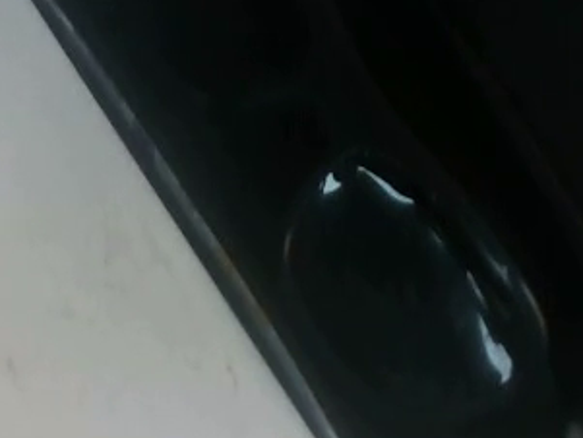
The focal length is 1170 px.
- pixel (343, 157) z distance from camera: 0.245 meters.
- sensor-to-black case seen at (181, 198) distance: 0.247 meters.
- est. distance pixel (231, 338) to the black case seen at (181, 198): 0.032 meters.
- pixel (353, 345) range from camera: 0.244 meters.
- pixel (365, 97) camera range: 0.246 meters.
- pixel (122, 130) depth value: 0.249 meters.
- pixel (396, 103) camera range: 0.246 meters.
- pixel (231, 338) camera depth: 0.252 meters.
